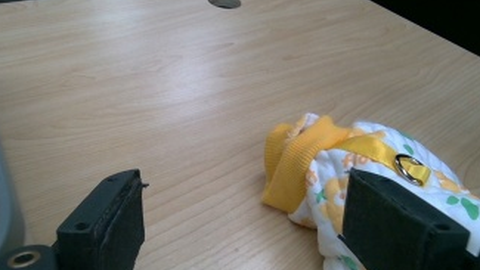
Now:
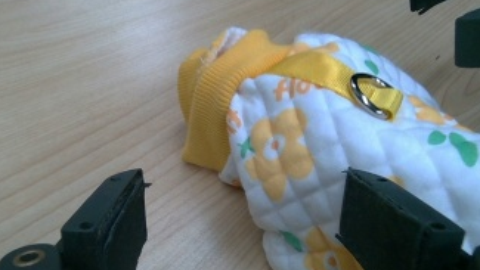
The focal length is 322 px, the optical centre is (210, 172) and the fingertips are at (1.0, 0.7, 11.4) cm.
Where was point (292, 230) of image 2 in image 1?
[351, 255]
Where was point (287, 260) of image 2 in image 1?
out of view
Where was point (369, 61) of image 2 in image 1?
[407, 145]
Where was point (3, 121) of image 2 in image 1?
[132, 161]
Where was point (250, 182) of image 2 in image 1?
[322, 220]
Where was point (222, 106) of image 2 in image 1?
[303, 167]
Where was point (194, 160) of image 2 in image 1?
[271, 202]
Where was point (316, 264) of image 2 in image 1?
out of view
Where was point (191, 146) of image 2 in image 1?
[271, 192]
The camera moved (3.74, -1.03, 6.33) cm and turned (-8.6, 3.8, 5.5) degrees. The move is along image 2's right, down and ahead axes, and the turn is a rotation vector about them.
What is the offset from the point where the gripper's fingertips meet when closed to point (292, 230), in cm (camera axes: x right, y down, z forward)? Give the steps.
Match in image 1: (351, 255)
Lens distortion: small
Corrected for the turn = (351, 255) rotated by (8.6, -3.8, -5.5) degrees = (328, 192)
Shift in y = 192 - 230 = -38 px
Pixels from centre = 192 - 172 = 20 px
Depth = (focal length * move down - pixels from centre * move ahead) / shift = (322 * (-1.03) - 20 * 6.33) / (-38) = (-331.66 - 126.6) / (-38) = -458.26 / (-38) = 12.1 cm
Right of the camera = (x - centre x) * depth / focal length = (292 - 210) * 12.1 / 322 = 3.1 cm
Down from the camera = (y - centre y) * depth / focal length = (230 - 172) * 12.1 / 322 = 2.2 cm
From the fingertips = (right, down, depth) - fingertips = (3.1, 2.2, 12.1) - (1.0, 0.7, 11.4) = (2.1, 1.5, 0.7) cm
Between the fingers? maybe
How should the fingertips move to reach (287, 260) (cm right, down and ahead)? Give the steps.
Match in image 1: out of view, so can't triangulate
Depth by eye: about 13.5 cm
Right of the camera = (x - centre x) * depth / focal length = (287 - 210) * 13.5 / 322 = 3.2 cm
Down from the camera = (y - centre y) * depth / focal length = (260 - 172) * 13.5 / 322 = 3.7 cm
From the fingertips = (right, down, depth) - fingertips = (3.2, 3.7, 13.5) - (1.0, 0.7, 11.4) = (2.2, 3.0, 2.1) cm
Between the fingers? no
